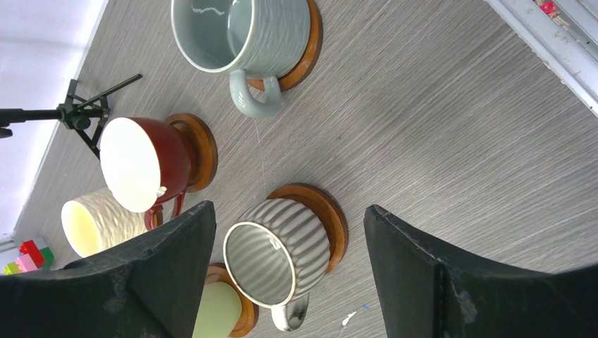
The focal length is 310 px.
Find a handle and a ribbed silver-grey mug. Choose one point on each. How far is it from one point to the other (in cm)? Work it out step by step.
Handle: pixel (287, 323), depth ≈ 29.4 cm
Ribbed silver-grey mug: pixel (264, 228), depth ≈ 26.8 cm
Gap across the image ≈ 9.9 cm
Depth gap = 29.4 − 26.8 = 2.6 cm
Total distance = √(gap across the image² + depth gap²) = √(9.9² + 2.6²) = 10.2 cm
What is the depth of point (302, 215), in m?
0.29
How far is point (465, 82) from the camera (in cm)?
24.8
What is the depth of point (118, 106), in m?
0.48
